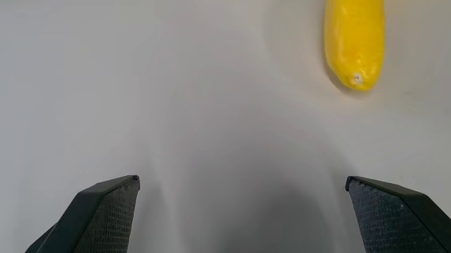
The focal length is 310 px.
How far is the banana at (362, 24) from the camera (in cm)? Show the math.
Physical span ≈ 2.9 cm
Endpoints: (325, 13), (384, 32)
Span in the image = √((384 - 325)² + (32 - 13)²) = 62 px
Depth = focal length × physical span / span in the image = 310 × 2.9 / 62 = 14.5 cm
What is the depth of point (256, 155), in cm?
12.6
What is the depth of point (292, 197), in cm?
11.5
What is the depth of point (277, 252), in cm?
10.4
